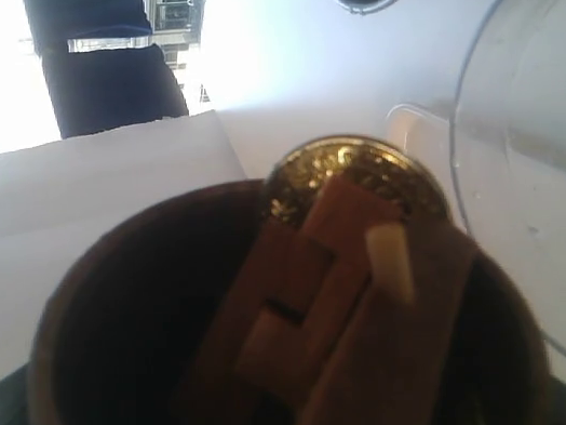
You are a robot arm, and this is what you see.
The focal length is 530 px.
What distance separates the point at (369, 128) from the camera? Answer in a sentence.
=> The point at (369, 128) lies at roughly 1.4 feet from the camera.
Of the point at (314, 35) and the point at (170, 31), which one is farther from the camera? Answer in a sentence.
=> Between the point at (170, 31) and the point at (314, 35), the one lying at greater depth is the point at (170, 31).
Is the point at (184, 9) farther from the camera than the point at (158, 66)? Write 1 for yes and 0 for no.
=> 1
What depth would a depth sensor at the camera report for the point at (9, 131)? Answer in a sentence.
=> The distance from the camera to the point at (9, 131) comes out to 10.1 feet.
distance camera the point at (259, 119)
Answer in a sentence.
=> The camera is separated from the point at (259, 119) by 2.0 feet.
